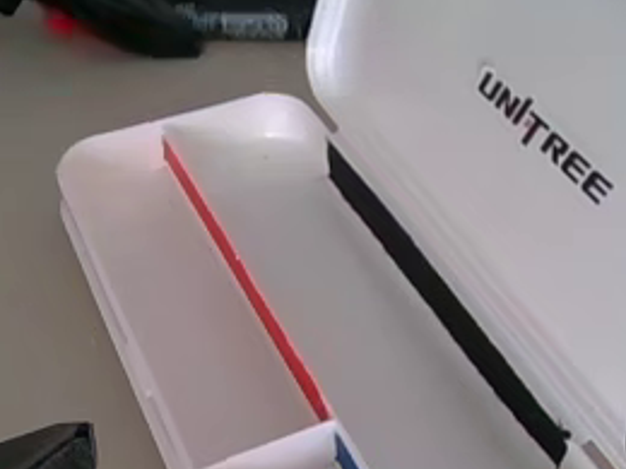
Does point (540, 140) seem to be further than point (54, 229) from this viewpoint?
No

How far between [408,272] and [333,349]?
36 mm

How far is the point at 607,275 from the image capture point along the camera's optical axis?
0.731ft

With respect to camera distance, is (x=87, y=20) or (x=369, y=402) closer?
(x=369, y=402)

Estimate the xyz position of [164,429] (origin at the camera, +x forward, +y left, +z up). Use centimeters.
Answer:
(23.4, 3.7, -4.9)

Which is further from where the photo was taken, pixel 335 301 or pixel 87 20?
pixel 87 20

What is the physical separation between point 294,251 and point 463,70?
2.98 inches

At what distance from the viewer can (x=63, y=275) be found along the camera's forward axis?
29.4cm

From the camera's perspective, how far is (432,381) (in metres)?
0.256

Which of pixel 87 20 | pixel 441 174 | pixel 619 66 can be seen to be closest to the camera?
pixel 619 66

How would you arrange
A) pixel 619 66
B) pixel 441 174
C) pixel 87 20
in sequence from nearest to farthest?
1. pixel 619 66
2. pixel 441 174
3. pixel 87 20

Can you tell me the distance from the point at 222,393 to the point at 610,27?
0.133 meters

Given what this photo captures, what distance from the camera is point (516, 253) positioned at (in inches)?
9.95

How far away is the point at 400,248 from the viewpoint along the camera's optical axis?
28.7 centimetres

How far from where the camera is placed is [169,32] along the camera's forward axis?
14.91 inches

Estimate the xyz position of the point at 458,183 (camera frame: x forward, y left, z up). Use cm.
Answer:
(27.2, -4.1, 1.3)

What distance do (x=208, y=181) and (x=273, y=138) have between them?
3.0cm

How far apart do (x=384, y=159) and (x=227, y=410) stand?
0.316 ft

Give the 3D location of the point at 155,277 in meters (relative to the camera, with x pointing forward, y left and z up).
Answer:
(0.293, 0.048, -0.014)

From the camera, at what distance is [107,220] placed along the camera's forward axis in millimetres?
312

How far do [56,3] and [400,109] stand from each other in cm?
15.3

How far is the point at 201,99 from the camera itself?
369 millimetres

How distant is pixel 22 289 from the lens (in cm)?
29.0
